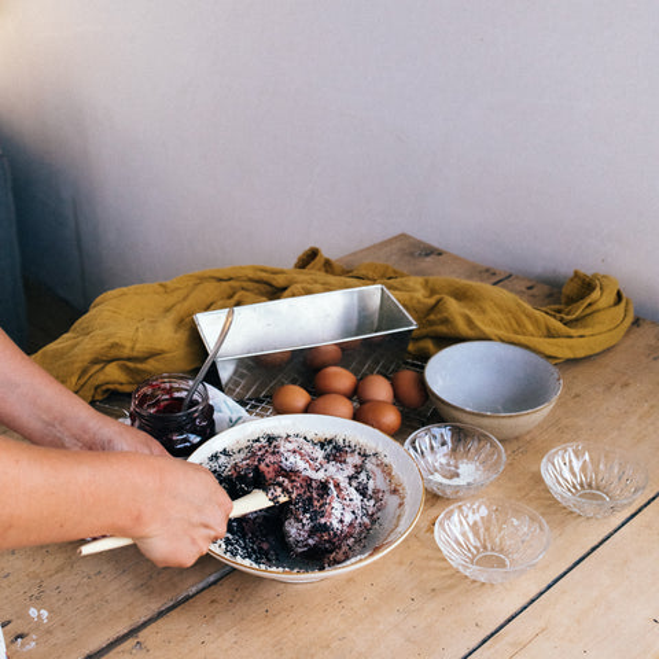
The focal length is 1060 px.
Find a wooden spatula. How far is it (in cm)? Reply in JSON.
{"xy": [235, 512], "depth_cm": 101.8}
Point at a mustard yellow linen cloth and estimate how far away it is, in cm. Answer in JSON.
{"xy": [437, 309], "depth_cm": 134.9}
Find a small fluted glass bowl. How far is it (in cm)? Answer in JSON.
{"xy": [492, 538], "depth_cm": 108.8}
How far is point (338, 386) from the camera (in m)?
1.232
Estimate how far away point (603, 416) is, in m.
1.244
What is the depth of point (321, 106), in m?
1.794
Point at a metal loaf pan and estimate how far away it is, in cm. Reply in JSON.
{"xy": [305, 328], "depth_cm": 133.9}
